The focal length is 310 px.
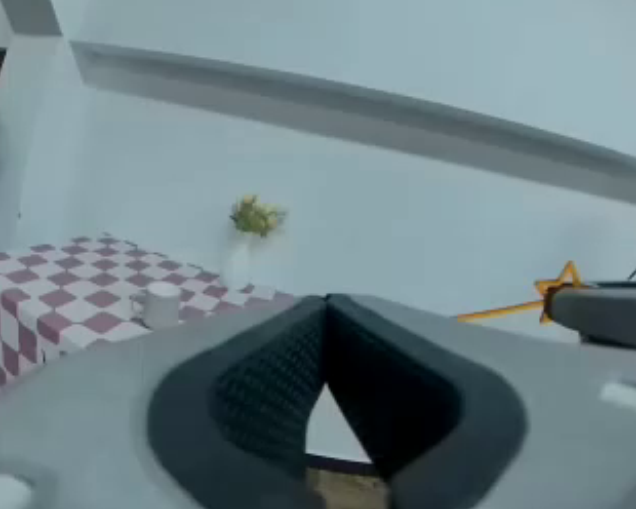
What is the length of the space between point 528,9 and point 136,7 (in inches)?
57.04

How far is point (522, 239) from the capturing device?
1053 millimetres

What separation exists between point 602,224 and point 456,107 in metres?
0.852

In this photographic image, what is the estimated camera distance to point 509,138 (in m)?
0.970

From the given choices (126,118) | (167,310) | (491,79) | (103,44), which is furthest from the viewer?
(126,118)

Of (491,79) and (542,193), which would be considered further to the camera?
(542,193)

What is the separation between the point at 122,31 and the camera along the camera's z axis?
825mm

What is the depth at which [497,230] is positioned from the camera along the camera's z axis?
105.1 centimetres

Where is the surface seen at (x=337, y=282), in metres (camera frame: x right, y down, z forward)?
(0.068, 0.099, 1.129)

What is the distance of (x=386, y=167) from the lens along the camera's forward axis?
1.026m

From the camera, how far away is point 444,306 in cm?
112.6

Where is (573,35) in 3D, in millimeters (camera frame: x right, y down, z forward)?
(926, -695, 708)

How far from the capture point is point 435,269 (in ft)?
3.597

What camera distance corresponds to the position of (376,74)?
80.6cm

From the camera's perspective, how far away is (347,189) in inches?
41.43

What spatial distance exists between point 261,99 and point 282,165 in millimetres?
255

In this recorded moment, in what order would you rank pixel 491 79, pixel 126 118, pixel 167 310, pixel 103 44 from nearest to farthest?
pixel 167 310
pixel 491 79
pixel 103 44
pixel 126 118

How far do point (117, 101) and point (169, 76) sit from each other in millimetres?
259

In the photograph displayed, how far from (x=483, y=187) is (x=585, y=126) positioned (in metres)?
0.427

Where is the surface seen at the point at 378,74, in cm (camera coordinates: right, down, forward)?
(18.5, -52.8, 80.6)

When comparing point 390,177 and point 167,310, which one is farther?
point 390,177

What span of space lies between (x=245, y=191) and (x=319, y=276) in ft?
1.302

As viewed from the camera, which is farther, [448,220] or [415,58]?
[448,220]
